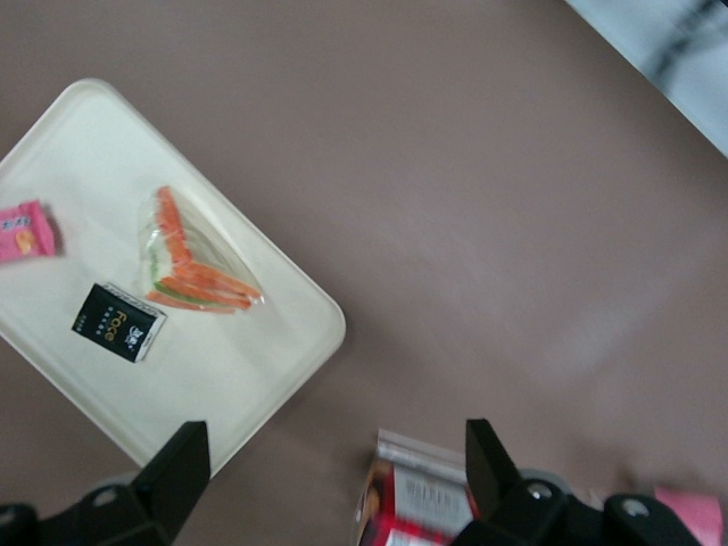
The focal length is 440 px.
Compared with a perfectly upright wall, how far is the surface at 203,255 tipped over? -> 6 deg.
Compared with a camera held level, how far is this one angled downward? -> 87 deg.
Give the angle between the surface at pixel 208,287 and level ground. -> 60 deg.
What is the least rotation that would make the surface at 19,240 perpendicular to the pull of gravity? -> 8 deg.
